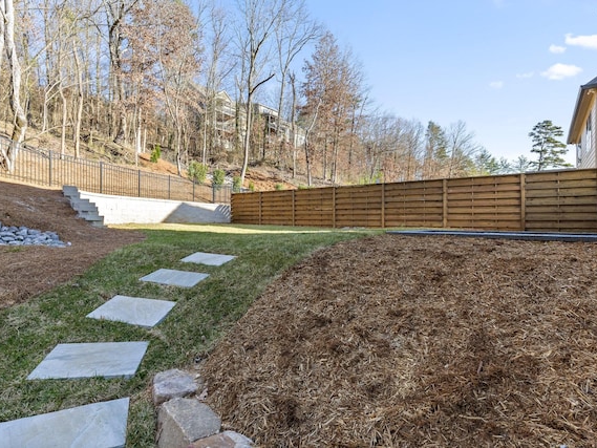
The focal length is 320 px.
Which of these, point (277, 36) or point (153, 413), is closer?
point (153, 413)

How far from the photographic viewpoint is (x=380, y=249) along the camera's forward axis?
3.35m

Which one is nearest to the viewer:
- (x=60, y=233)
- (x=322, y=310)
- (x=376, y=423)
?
(x=376, y=423)

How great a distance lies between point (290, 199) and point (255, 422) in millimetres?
10717

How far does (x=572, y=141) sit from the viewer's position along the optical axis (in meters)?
13.8

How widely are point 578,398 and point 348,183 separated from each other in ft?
73.4

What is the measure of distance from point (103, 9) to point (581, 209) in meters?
18.5

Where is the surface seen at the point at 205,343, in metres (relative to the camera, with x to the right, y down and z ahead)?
(-0.62, 0.80, 2.19)

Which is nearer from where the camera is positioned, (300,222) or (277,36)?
(300,222)

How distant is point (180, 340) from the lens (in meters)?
2.25

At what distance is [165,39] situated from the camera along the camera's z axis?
14.7m

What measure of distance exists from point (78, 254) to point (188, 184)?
9655 millimetres

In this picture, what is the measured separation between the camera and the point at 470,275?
229cm

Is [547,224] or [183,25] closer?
[547,224]

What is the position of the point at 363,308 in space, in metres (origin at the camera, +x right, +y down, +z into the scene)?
(0.42, 0.55, 2.08)

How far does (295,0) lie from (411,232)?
1584 centimetres

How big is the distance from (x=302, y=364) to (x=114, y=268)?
8.95 feet

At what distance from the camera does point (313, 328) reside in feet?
6.47

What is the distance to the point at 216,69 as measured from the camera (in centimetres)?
1999

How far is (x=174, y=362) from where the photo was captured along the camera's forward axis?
2.03m

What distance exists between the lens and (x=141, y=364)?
78.3 inches

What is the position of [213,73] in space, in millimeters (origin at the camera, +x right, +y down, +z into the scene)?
(-5210, -9243, 20090)

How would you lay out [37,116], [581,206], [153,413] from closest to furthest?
[153,413], [581,206], [37,116]
